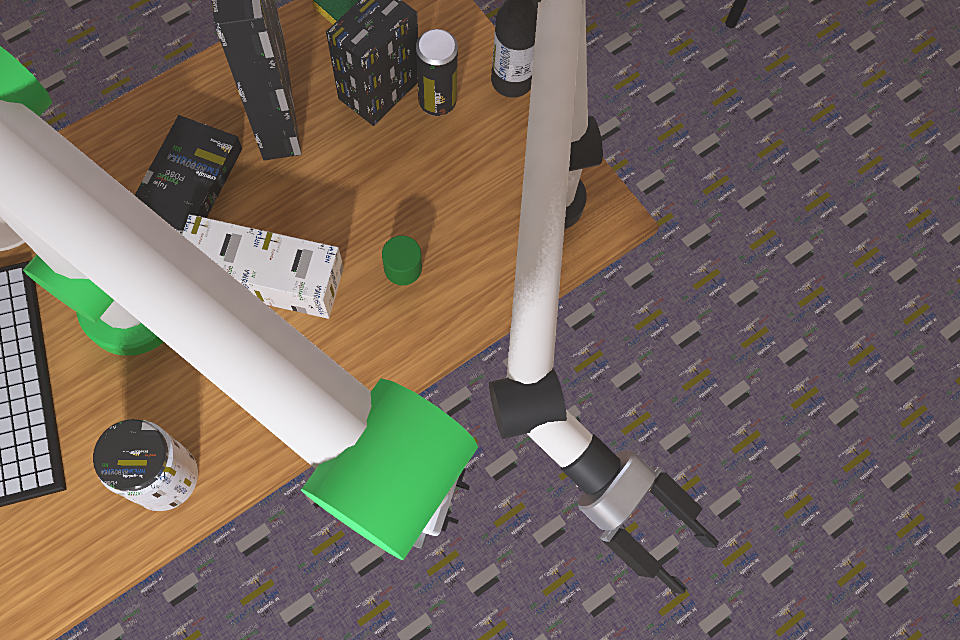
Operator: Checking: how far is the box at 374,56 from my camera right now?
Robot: Around 124 cm.
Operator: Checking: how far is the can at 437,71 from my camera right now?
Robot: Around 128 cm.
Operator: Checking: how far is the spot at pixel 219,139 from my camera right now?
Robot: Around 132 cm.
